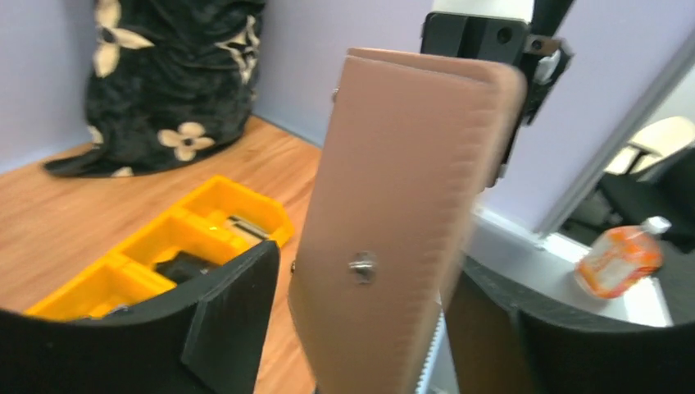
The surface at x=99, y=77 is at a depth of 66 cm.
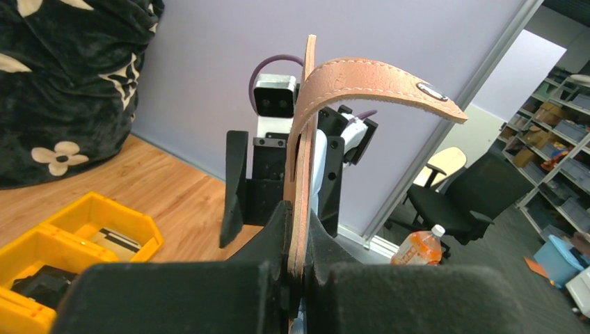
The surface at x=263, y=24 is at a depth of 81 cm.
